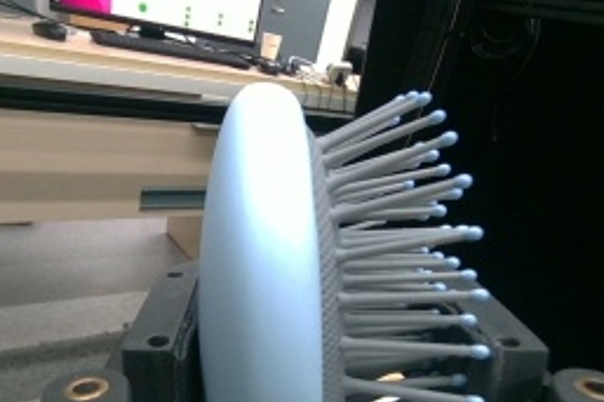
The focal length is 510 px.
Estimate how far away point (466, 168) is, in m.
1.374
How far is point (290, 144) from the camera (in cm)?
8.0
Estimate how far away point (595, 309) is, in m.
1.125
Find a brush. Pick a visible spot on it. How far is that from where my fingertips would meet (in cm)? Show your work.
Where the fingertips would meet: pixel (302, 306), depth ≈ 11.4 cm
Brush: pixel (330, 302), depth ≈ 7.4 cm
Ahead = object depth - fingertip depth = 7.4 - 11.4 = -4.0 cm
Right of the fingertips ≈ 0.1 cm
Down from the fingertips ≈ -0.3 cm
Total distance = √(ahead² + right² + down²) = √((-4.0)² + 0.1² + (-0.3)²) = 4.0 cm
